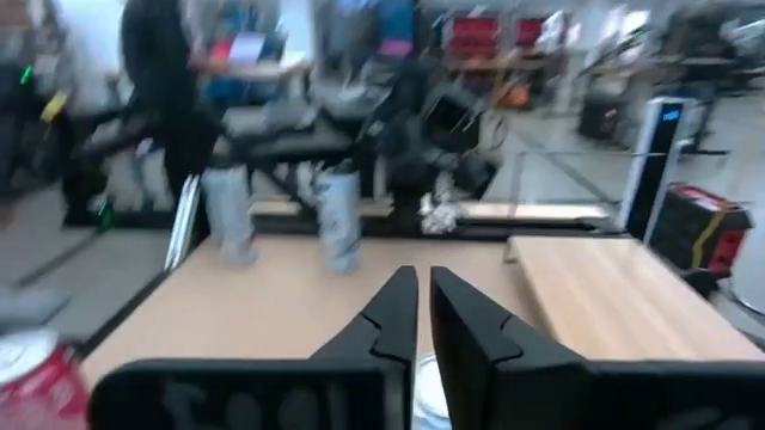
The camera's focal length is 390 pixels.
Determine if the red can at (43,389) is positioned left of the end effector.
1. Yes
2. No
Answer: 1
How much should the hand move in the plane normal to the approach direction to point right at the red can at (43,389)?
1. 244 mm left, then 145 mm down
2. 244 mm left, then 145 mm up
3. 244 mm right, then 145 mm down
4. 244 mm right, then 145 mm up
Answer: 1
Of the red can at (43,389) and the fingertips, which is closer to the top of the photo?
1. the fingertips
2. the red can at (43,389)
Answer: 1
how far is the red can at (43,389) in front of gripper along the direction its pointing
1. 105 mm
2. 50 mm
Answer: 1
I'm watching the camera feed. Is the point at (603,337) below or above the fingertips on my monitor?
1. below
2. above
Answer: 1
